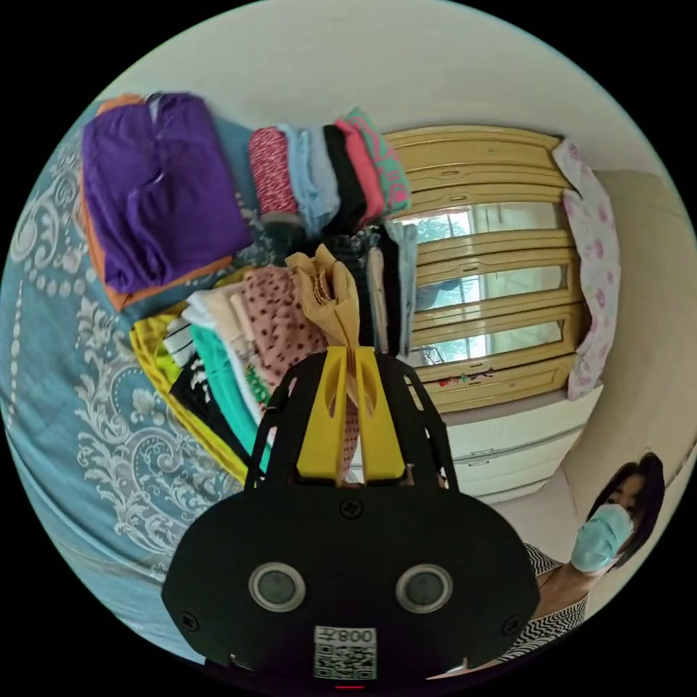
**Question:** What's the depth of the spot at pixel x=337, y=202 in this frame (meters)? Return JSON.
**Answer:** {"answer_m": 0.462}

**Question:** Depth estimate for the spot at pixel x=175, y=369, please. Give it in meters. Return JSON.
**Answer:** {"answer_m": 0.207}

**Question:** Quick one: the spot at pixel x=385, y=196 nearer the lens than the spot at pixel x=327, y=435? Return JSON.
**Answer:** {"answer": false}

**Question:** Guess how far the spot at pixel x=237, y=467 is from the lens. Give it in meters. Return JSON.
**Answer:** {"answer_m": 0.284}

